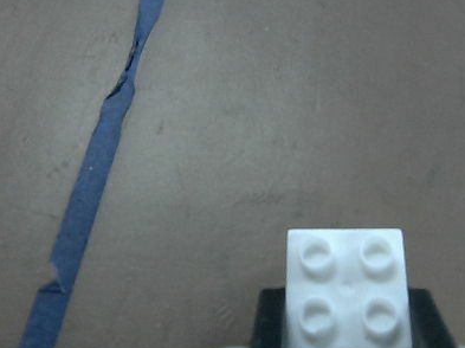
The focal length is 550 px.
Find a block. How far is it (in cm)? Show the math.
Pixel: (347, 303)
Opposite edges: (286, 296), (407, 296)
Size in the image = 407 - 286 = 121 px
True size ~ 3.1 cm
Depth = focal length * true size / size in the image = 550 * 3.1 / 121 = 14.1 cm
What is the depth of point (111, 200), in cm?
18.2
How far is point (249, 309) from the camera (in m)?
0.166
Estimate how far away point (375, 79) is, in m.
0.213
